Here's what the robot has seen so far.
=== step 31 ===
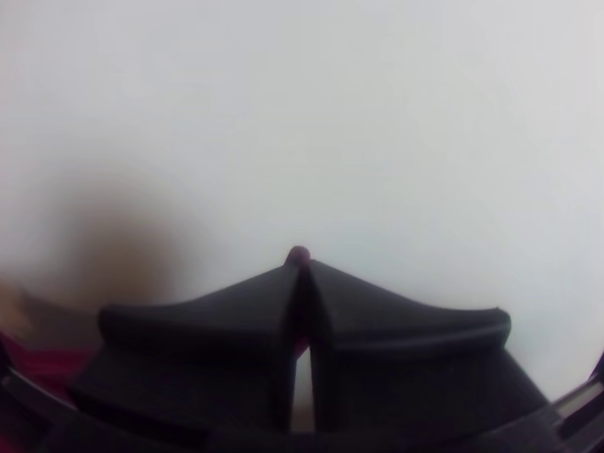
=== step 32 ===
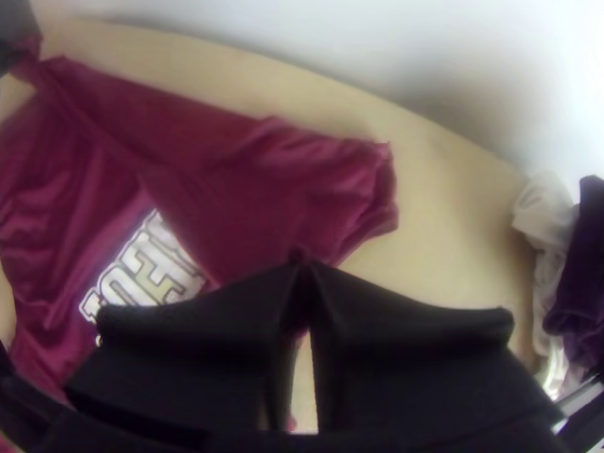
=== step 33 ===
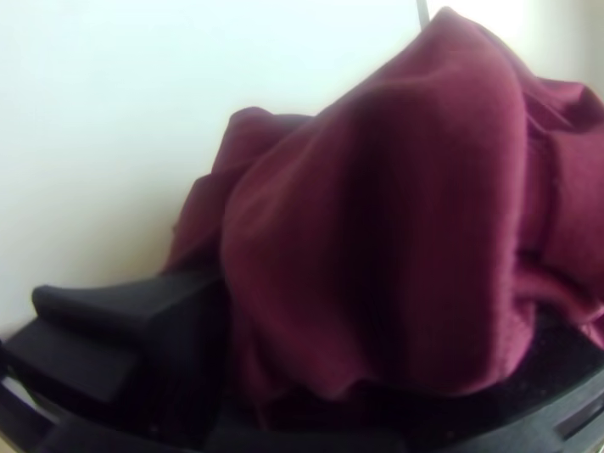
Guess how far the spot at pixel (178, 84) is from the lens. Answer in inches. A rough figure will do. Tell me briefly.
Roughly 13 in from the viewpoint.

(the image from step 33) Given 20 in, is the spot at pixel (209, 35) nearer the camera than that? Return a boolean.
True

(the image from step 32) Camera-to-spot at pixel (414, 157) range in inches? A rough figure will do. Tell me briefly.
12 in or so.

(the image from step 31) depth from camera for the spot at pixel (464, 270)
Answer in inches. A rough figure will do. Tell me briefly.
10 in or so.

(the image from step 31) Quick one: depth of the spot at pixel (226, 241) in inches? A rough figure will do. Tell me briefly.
Approximately 10 in.

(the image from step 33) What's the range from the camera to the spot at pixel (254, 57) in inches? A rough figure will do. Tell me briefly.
Estimated at 13 in.

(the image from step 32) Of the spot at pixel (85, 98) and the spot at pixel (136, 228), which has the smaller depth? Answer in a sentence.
The spot at pixel (136, 228) is nearer.

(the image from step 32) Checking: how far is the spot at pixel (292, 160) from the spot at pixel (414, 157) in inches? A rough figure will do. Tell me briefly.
Around 6 in.

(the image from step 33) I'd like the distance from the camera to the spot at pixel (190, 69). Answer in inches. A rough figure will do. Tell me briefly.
Approximately 13 in.

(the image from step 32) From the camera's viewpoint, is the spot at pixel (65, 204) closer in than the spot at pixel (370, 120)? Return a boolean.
True

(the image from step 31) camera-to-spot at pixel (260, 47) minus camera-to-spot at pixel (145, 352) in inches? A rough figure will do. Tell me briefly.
Looks like 6 in.

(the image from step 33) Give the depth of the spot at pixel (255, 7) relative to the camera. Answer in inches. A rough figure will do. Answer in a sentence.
It's about 12 in away.

